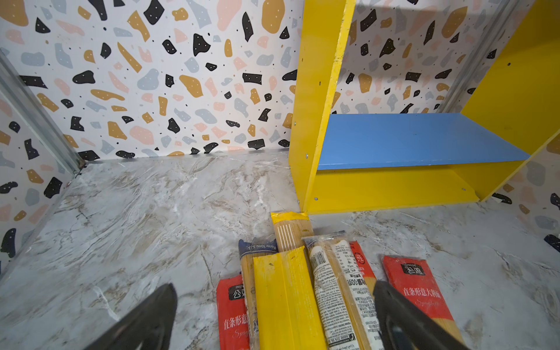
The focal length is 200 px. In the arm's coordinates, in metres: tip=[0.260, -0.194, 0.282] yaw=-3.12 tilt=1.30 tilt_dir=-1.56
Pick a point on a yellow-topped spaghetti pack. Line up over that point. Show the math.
Yellow-topped spaghetti pack: at (282, 296)
Where the gripper would land: below the image
Error right in the image: about 0.024 m
Error up in the image: about 0.071 m
Image right, in the arm's axes = (cos(yaw), sin(yaw)) = (cos(-3.12), sin(-3.12)) = (-1.000, -0.022)
Image up, in the arm's axes = (-sin(yaw), cos(yaw)) = (0.022, -1.000)
Move = error right * image right + error up * image up = 0.024 * (-1.000, -0.022) + 0.071 * (0.022, -1.000) = (-0.022, -0.072) m
Goal = tip + move = (0.260, -0.194) + (-0.022, -0.072) = (0.238, -0.266) m
Length of the move = sqrt((-0.022)^2 + (-0.072)^2) = 0.075 m
Already lined up (within 0.02 m)? 0.075 >= 0.02, so no
